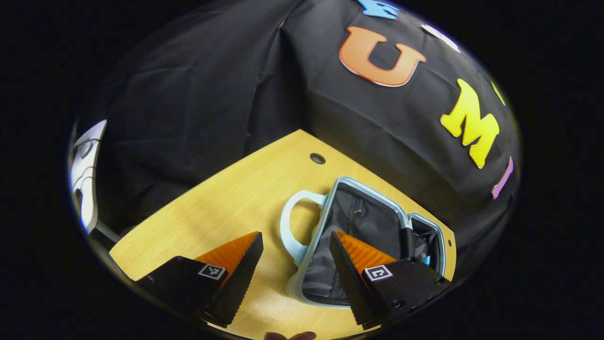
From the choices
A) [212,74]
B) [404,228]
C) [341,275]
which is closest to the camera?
[341,275]

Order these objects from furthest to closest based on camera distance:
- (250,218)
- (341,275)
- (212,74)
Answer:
1. (212,74)
2. (250,218)
3. (341,275)

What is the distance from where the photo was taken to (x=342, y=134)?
0.520m

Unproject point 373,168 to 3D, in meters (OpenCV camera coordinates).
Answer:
(0.280, -0.020, 0.534)

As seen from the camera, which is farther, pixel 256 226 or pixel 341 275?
pixel 256 226

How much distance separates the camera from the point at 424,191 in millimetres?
472

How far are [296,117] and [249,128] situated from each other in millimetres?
211

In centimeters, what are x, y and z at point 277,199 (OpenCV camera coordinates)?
(-4.6, 5.9, 28.4)

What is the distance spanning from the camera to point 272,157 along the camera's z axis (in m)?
0.378

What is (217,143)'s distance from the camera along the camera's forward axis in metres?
0.561

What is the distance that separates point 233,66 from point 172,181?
64.7cm

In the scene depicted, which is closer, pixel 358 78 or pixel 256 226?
pixel 256 226

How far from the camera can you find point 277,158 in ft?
1.257

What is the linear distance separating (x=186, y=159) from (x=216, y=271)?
0.667m

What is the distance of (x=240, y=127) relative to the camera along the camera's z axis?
56.5 centimetres

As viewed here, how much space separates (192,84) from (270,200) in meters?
0.521

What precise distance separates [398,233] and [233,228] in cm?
34.1

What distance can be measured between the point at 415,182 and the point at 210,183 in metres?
0.670

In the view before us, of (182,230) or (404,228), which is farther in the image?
(404,228)

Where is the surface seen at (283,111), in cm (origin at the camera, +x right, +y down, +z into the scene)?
(-7.1, -27.6, 55.4)

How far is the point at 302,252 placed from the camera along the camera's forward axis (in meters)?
0.174

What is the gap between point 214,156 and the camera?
59.4 cm

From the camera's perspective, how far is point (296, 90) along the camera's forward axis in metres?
0.492
